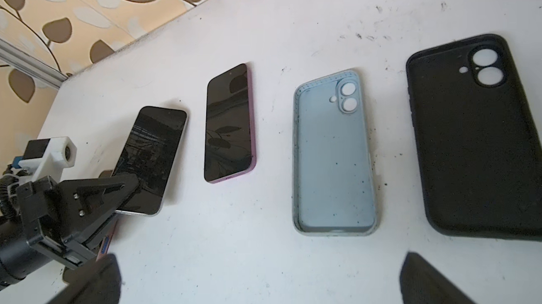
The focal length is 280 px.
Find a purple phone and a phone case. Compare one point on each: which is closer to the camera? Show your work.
Purple phone: pixel (229, 160), depth ≈ 32.7 cm
Phone case: pixel (489, 191), depth ≈ 19.5 cm
Comparison: 19.5 < 32.7
Closer to the camera: phone case
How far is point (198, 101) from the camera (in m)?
0.419
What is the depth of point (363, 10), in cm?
33.0
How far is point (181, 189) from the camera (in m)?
0.358
